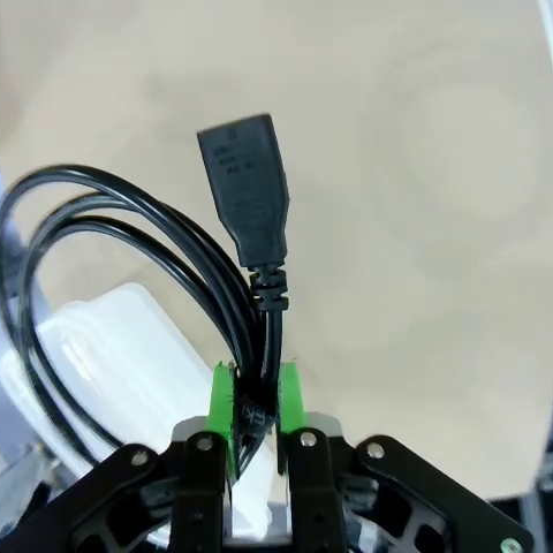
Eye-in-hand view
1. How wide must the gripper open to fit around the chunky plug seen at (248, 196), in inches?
~0.9 in.
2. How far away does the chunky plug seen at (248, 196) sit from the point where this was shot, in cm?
~12.5 cm.
